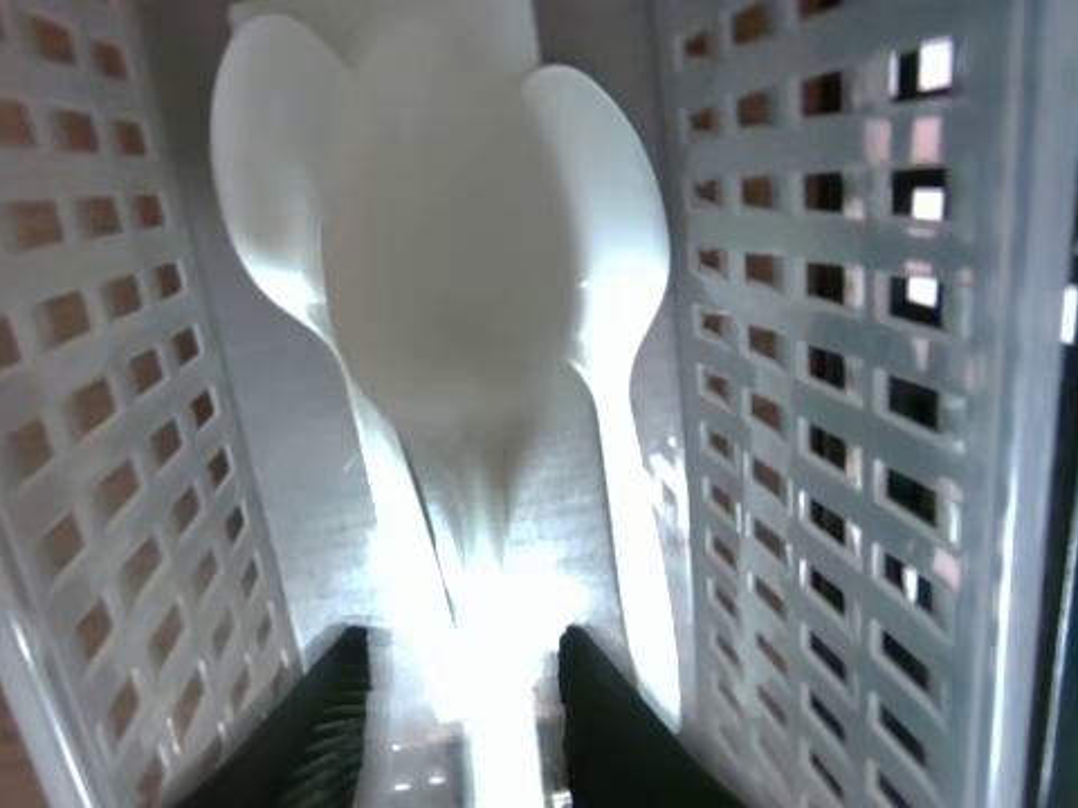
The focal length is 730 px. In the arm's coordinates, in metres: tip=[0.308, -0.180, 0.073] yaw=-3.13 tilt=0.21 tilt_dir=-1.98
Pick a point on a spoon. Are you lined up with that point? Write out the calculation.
Spoon: pixel (600, 160)
Going straight down, the gripper lands at: (422, 461)
Error right in the image ≈ 0.037 m
Error up in the image ≈ 0.068 m
Image right, in the arm's axes = (cos(yaw), sin(yaw)) = (cos(-3.13), sin(-3.13)) = (-1.000, -0.012)
Image up, in the arm's axes = (-sin(yaw), cos(yaw)) = (0.012, -1.000)
Move = error right * image right + error up * image up = 0.037 * (-1.000, -0.012) + 0.068 * (0.012, -1.000) = (-0.036, -0.068) m
Goal = tip + move = (0.308, -0.180) + (-0.036, -0.068) = (0.272, -0.248) m
Distance to move = sqrt((-0.036)^2 + (-0.068)^2) = 0.077 m
Lined up (within 0.02 m)? 0.077 >= 0.02, so no
